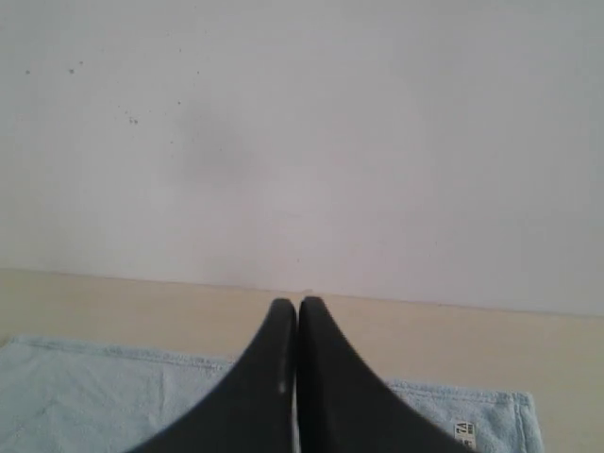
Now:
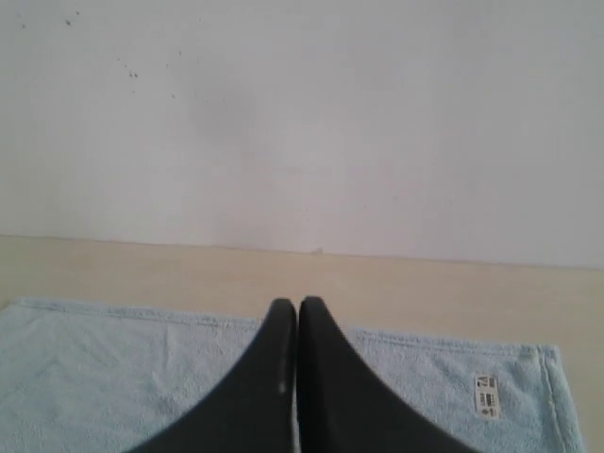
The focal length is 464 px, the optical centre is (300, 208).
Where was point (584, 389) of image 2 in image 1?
[554, 436]
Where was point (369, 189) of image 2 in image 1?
[358, 236]
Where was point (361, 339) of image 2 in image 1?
hidden
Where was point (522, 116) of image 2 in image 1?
[499, 176]
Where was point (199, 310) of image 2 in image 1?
[194, 351]
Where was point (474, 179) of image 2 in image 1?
[455, 231]
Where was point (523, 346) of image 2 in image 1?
[499, 393]
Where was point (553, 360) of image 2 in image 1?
[527, 407]
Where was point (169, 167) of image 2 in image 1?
[168, 209]
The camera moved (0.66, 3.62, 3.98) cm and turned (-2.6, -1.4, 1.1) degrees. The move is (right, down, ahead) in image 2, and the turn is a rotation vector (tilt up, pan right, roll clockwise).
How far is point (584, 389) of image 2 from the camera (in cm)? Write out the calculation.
Same point in image 1: (554, 436)
Lens distortion: small
With the camera's turn undone = (554, 436) rotated by (2.6, 1.4, -1.1) degrees = (568, 408)
Shift in y = 408 - 389 = 19 px
Pixels from centre = 408 - 208 = 200 px
Depth = (focal length * move down - pixels from centre * move ahead) / shift = (464 * 3.62 - 200 * 3.98) / 19 = (1679.68 - 796) / 19 = 883.68 / 19 = 46.5 cm
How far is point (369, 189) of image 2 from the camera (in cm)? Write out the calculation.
Same point in image 1: (358, 236)
Lens distortion: small
With the camera's turn undone = (358, 236) rotated by (2.6, 1.4, -1.1) degrees = (370, 214)
Shift in y = 214 - 189 = 25 px
Pixels from centre = 214 - 208 = 6 px
Depth = (focal length * move down - pixels from centre * move ahead) / shift = (464 * 3.62 - 6 * 3.98) / 25 = (1679.68 - 23.88) / 25 = 1655.8 / 25 = 66.2 cm
